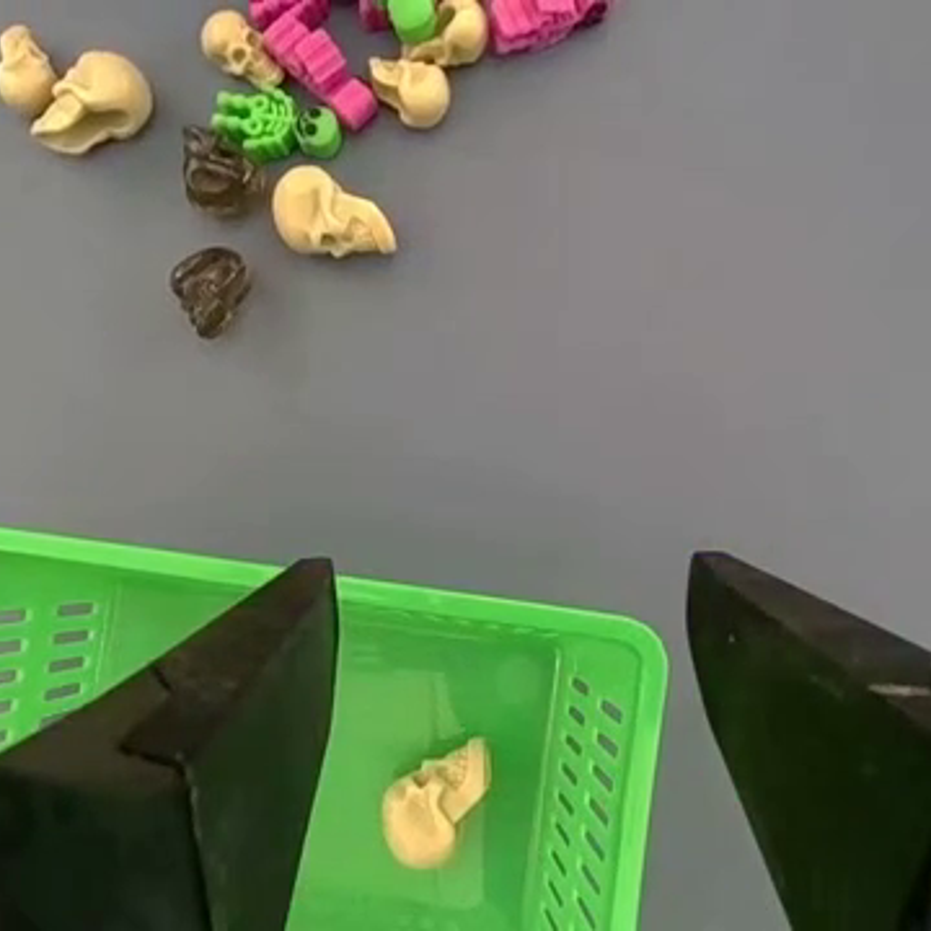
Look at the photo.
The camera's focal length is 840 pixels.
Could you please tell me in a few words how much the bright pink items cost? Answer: The photo can't show their price.
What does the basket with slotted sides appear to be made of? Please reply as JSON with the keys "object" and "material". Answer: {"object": "basket", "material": "plastic"}
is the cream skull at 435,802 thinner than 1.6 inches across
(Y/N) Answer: Y.
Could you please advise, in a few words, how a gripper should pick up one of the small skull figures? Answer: Grip gently around the rounded cranium.
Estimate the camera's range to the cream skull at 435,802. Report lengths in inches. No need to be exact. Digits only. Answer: 8
